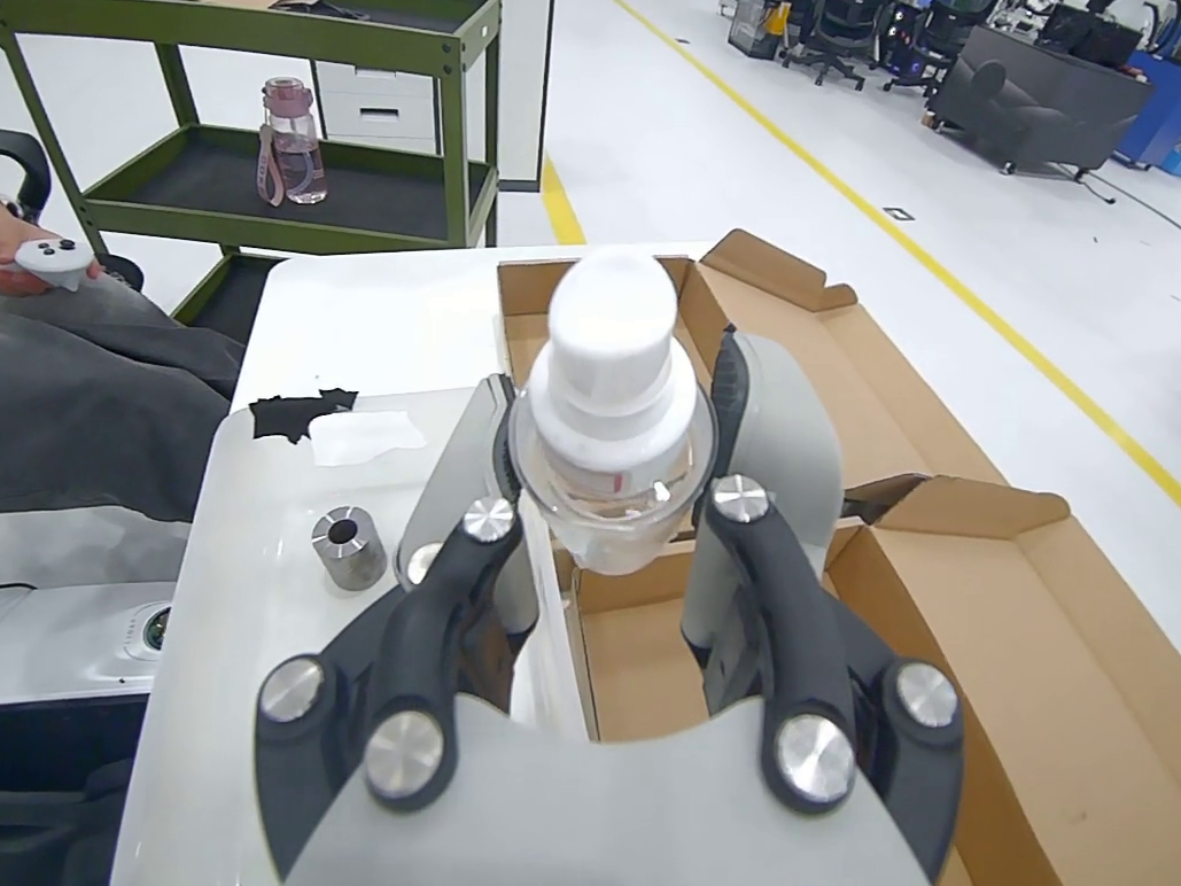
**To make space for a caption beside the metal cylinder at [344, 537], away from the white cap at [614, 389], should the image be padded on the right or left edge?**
left

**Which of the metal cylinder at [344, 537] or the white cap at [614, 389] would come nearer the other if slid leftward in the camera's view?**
the white cap

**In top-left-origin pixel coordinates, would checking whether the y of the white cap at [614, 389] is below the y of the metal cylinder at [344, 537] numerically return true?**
yes

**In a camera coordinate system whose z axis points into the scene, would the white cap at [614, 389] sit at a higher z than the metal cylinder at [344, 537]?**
no

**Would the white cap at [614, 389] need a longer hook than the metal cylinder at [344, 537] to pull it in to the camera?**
no

